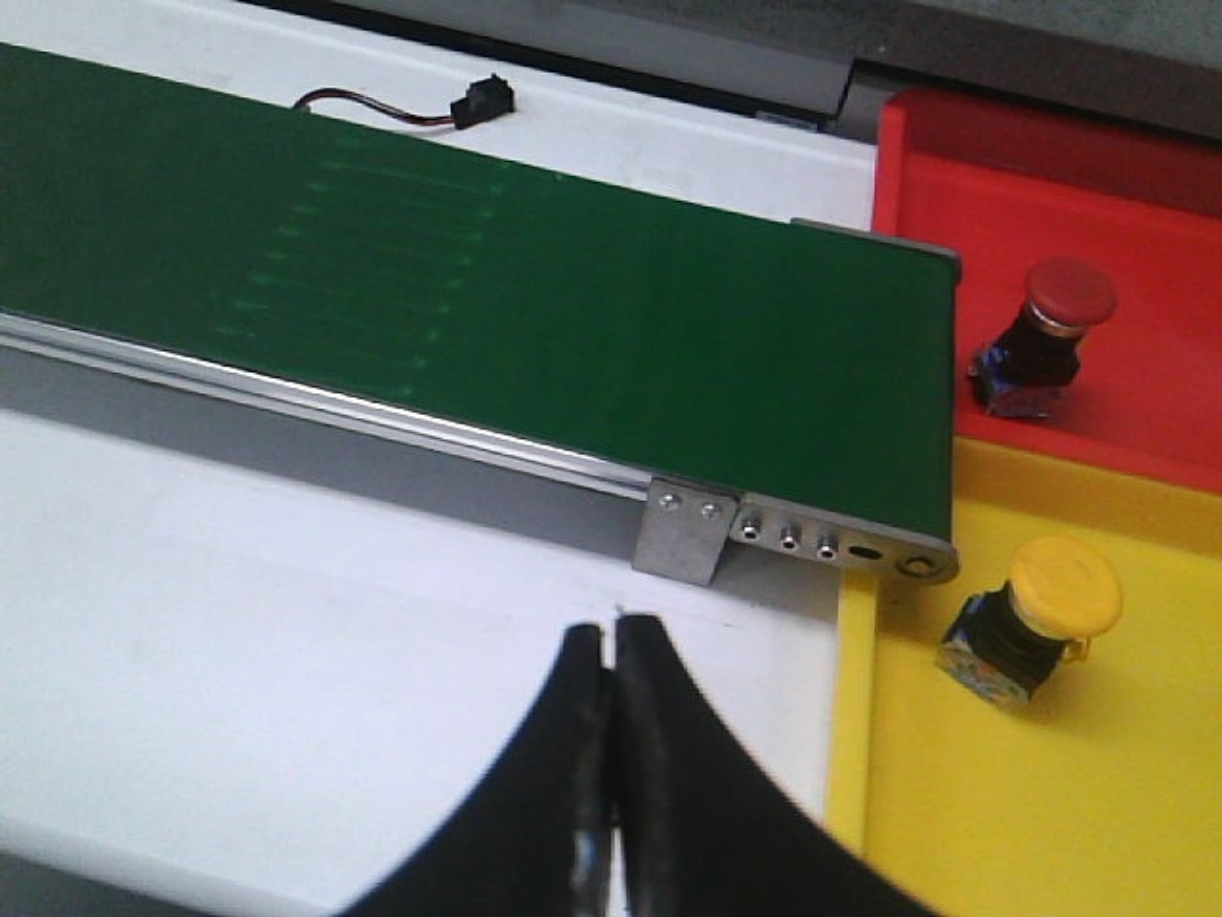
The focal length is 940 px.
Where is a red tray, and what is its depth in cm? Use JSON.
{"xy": [999, 182], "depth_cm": 56.1}
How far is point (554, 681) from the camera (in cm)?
9.6
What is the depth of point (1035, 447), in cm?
41.0
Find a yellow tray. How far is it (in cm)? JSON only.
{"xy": [1075, 803], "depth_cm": 35.2}
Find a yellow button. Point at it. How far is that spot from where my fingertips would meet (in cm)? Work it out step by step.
Where the fingertips would meet: at (629, 694), depth ≈ 11.7 cm
Yellow button: at (1062, 583), depth ≈ 31.8 cm
Ahead = object depth - fingertip depth = 31.8 - 11.7 = 20.1 cm
Right of the fingertips ≈ 15.1 cm
Down from the fingertips ≈ 1.8 cm
Total distance = √(ahead² + right² + down²) = √(20.1² + 15.1² + 1.8²) = 25.2 cm
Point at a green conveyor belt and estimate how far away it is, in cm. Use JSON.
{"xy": [634, 329], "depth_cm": 38.1}
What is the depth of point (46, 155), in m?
0.411
